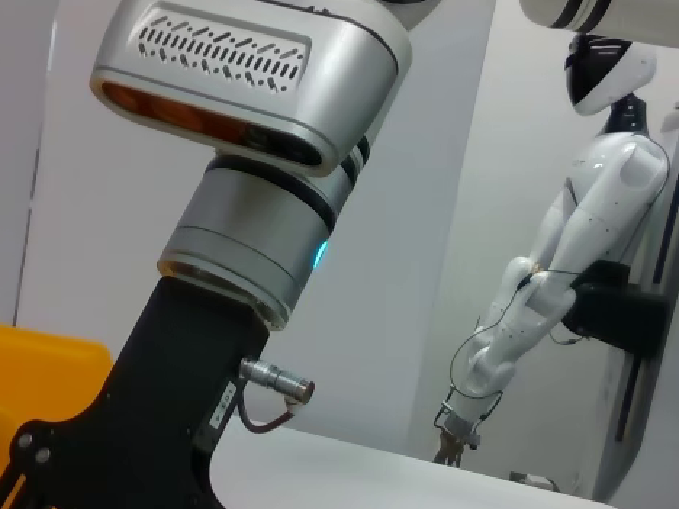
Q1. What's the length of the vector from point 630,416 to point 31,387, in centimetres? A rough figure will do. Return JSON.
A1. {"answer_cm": 176}

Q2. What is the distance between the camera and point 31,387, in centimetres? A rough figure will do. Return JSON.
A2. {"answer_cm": 48}

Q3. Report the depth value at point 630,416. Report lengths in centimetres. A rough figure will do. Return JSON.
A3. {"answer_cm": 202}

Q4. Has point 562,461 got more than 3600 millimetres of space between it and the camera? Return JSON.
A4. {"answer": false}

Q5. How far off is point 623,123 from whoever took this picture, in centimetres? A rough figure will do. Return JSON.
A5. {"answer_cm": 204}

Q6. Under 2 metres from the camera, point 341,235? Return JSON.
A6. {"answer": true}

